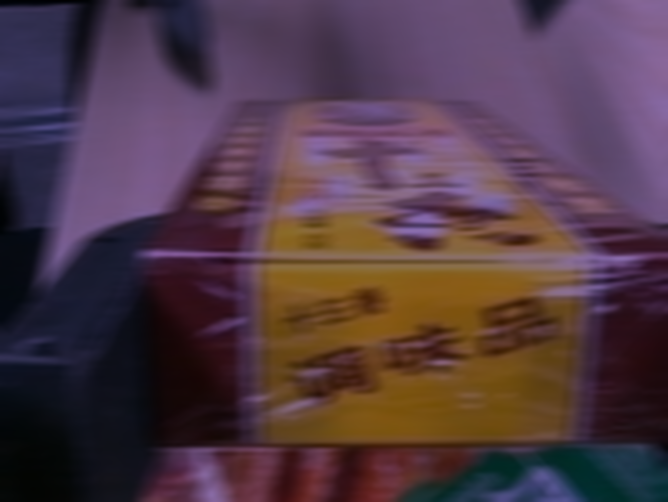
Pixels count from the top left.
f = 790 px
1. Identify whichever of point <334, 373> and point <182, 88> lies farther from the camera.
Point <182, 88>.
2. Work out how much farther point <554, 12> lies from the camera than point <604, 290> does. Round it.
About 10 cm further away.
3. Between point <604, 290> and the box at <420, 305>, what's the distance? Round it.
Close to 2 cm.
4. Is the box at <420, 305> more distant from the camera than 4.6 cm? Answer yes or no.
Yes
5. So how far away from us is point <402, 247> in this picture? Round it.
Maybe 8 cm.
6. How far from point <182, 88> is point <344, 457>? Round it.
Around 18 cm.
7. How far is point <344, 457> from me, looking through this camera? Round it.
About 21 cm from the camera.
